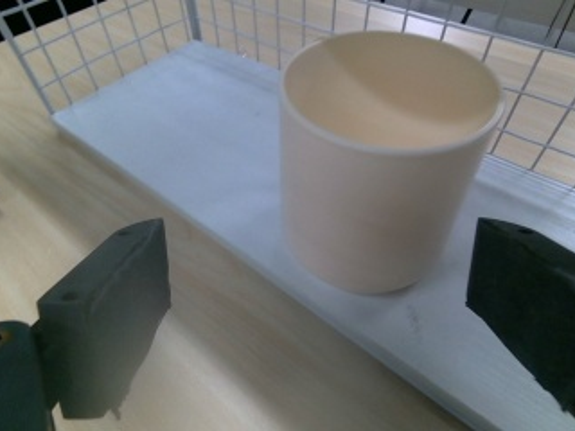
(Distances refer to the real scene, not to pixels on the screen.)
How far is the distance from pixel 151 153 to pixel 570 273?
0.248m

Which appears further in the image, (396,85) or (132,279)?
(396,85)

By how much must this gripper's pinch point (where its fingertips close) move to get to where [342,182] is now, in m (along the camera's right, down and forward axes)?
(0.011, -0.018, 0.023)

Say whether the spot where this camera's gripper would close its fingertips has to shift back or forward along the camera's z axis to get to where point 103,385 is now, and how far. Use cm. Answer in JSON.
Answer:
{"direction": "back", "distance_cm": 4.4}

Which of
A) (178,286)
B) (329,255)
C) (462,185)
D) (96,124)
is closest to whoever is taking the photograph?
(462,185)

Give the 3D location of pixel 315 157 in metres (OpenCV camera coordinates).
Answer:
(0.009, -0.020, 0.134)

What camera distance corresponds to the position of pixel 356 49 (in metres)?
0.172

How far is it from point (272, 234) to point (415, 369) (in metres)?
0.097

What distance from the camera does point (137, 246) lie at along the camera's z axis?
8.2 centimetres

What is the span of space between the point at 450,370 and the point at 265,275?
0.099m

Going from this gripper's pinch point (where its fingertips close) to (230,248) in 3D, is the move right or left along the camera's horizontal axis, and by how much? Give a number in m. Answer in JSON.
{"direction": "left", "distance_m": 0.039}

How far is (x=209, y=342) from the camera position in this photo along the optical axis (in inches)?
7.60

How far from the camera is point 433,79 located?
16.9 cm

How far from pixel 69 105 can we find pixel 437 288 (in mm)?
301

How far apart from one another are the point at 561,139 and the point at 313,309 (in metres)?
0.228

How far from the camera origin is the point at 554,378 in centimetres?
7.4

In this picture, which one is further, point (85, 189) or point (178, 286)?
point (85, 189)

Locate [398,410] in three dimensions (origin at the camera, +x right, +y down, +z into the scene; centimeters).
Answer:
(4.8, 8.5, 17.0)

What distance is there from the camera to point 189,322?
0.200 m

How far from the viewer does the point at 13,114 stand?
1.087 feet

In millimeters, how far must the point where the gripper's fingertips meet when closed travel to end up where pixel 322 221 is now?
46

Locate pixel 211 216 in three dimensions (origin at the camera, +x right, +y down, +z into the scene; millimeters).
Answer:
(-44, 0, 227)

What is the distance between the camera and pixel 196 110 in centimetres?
29.8

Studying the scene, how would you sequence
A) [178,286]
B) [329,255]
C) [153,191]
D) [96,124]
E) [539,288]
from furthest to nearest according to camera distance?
[96,124], [153,191], [178,286], [329,255], [539,288]

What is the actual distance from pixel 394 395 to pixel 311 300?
56 mm

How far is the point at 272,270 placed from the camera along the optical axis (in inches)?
7.93

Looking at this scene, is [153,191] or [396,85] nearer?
[396,85]
